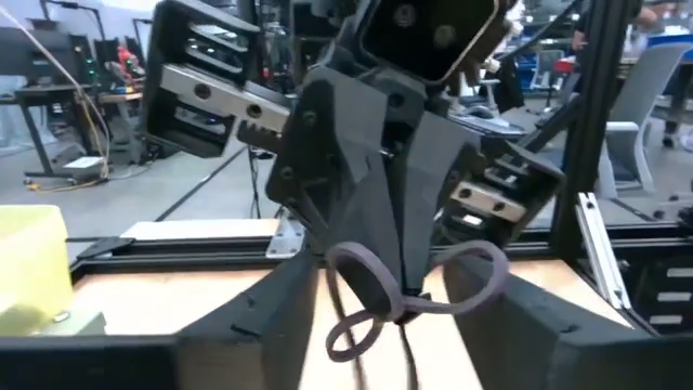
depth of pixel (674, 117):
341.7 cm
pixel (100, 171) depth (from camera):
360.7 cm
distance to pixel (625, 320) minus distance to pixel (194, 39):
26.2 cm
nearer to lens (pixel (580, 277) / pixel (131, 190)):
pixel (580, 277)
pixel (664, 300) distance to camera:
51.6 cm
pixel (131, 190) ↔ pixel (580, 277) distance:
372.7 cm
